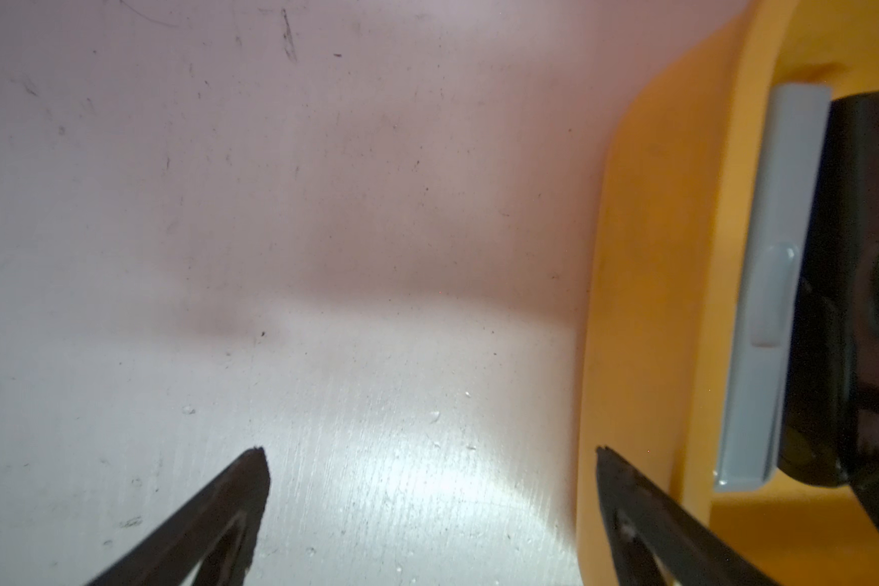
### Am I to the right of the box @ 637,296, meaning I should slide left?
Nope.

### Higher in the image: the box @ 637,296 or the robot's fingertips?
The box @ 637,296.

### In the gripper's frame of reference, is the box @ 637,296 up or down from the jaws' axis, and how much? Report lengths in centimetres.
3.7 cm up.

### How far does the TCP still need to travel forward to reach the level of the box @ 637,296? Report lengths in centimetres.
About 2.8 cm.

